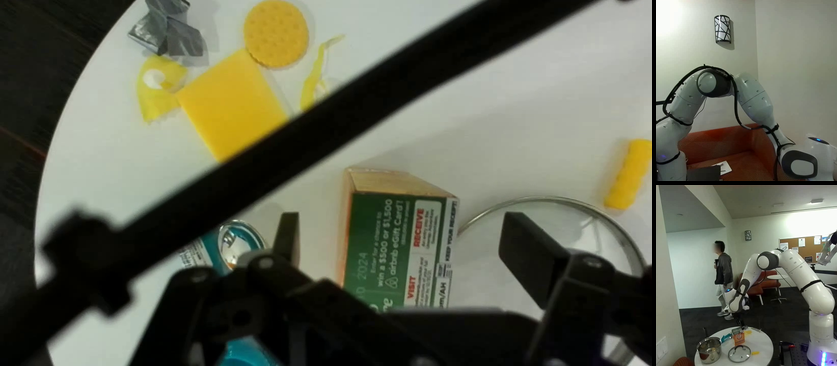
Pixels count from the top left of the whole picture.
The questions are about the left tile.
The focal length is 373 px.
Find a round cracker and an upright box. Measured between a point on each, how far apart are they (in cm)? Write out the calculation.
Round cracker: at (276, 33), depth ≈ 27.4 cm
Upright box: at (389, 244), depth ≈ 17.2 cm
Offset in the image plane ≈ 15.4 cm
Depth offset = 27.4 - 17.2 = 10.2 cm
Total distance = √(offset in the image plane² + depth offset²) = √(15.4² + 10.2²) = 18.5 cm
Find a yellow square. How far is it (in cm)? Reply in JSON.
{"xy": [232, 107], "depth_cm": 28.2}
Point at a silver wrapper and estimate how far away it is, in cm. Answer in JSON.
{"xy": [170, 33], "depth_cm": 26.6}
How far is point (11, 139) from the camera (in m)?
1.033
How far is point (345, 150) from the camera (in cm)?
28.7
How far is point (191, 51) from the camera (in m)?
0.274
